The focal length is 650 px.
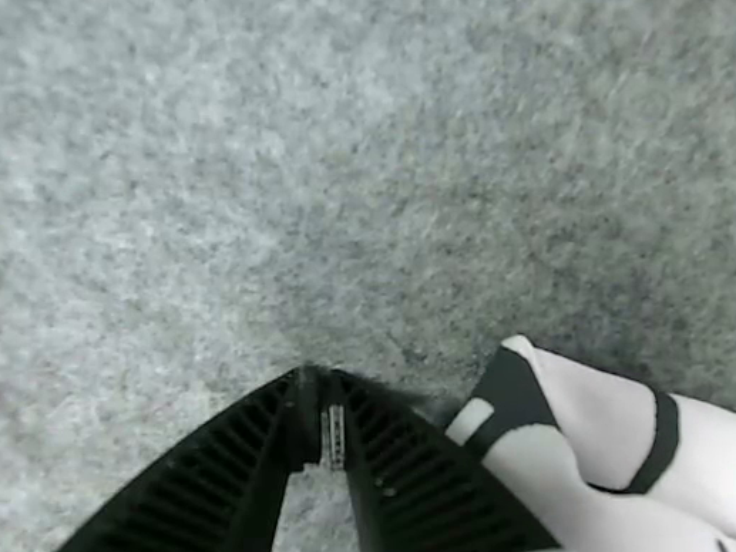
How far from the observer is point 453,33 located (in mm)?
97

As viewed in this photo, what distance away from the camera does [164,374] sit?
112 millimetres

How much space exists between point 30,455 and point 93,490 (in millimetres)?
13

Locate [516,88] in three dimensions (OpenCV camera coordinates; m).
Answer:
(0.022, -0.028, 0.100)

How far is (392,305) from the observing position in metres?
0.11

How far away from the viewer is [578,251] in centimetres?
11.0

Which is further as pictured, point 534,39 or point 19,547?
point 19,547

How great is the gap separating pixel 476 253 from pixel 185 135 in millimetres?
50

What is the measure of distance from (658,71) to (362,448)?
7.3 cm

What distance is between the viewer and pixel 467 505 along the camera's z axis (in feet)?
0.28

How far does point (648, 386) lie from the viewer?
121 mm

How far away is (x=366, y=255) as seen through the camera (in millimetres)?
107

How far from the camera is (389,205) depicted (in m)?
0.10

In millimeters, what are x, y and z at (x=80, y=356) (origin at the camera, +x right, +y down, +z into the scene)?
(-49, 14, 110)

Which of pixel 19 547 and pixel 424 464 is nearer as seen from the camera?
pixel 424 464

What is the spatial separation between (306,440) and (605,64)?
0.08 metres

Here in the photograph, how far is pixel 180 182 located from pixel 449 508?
0.205 ft

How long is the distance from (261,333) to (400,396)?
0.091ft

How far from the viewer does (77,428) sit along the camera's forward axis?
11.4 centimetres

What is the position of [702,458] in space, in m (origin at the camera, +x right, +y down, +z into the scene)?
(0.055, 0.030, 0.109)
